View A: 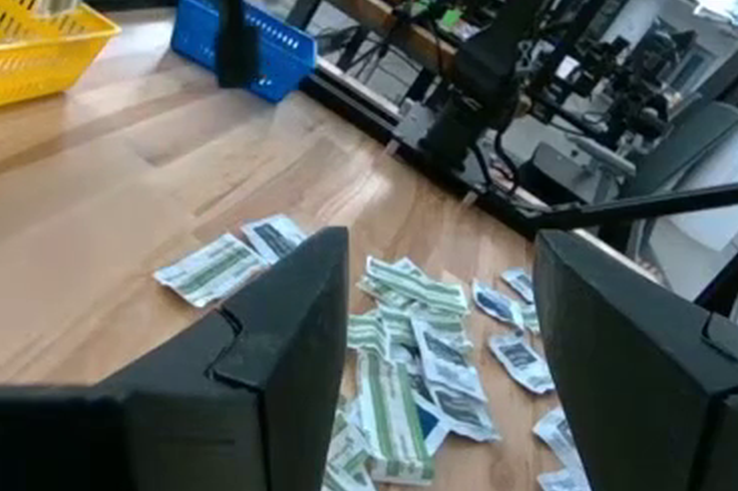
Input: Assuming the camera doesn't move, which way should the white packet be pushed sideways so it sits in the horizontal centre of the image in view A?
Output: left
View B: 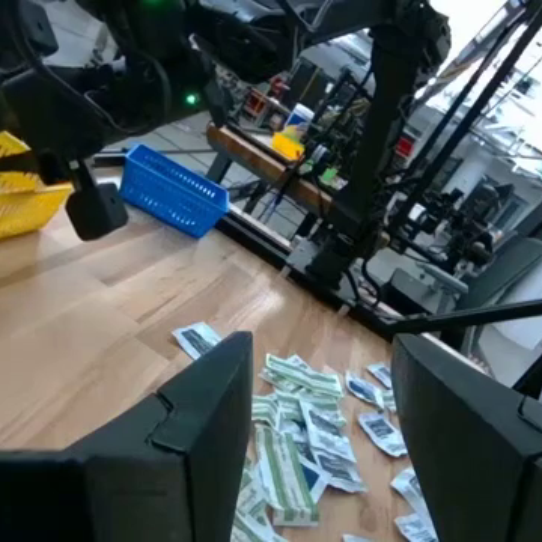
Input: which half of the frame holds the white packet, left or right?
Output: right
